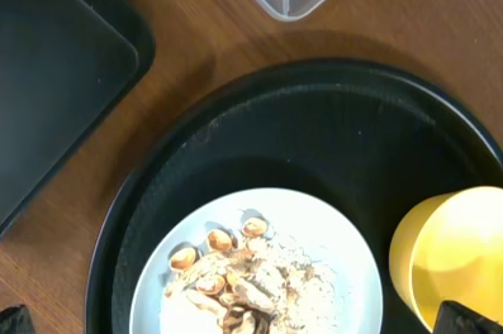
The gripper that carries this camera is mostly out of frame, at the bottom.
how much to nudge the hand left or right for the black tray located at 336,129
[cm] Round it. right 8 cm
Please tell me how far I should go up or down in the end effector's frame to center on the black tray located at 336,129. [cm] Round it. down 3 cm
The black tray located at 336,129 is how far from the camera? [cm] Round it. approx. 32 cm
